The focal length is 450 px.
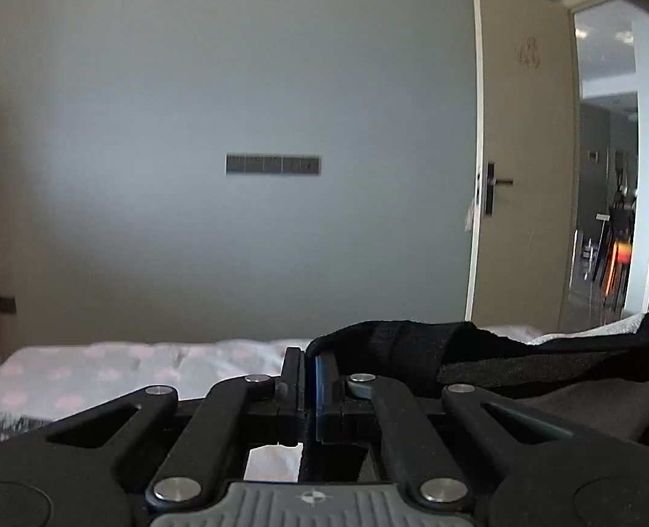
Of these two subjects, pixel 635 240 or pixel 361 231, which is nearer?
pixel 361 231

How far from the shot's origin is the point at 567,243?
2.317 m

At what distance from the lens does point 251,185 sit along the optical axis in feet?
6.498

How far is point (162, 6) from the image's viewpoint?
1.726m

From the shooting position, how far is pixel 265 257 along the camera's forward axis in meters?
2.033

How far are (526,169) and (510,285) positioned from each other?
59.8 cm

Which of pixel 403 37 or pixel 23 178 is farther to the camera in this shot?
pixel 403 37

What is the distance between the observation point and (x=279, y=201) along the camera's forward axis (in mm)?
2017

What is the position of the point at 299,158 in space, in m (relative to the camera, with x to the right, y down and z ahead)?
(-0.110, -0.475, 2.010)

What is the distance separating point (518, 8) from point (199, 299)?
7.187 feet

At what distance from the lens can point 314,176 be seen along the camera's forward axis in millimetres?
2037

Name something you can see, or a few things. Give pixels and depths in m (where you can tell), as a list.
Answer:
- bed (115, 372): 1.057 m
- black garment (521, 360)

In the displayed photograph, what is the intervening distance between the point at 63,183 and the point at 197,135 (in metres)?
0.652

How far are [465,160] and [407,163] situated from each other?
0.992 feet

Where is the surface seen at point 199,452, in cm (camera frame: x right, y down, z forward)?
(-2.1, 3.2, 7.1)

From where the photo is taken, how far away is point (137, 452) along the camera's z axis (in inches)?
2.86

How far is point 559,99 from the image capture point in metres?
2.143
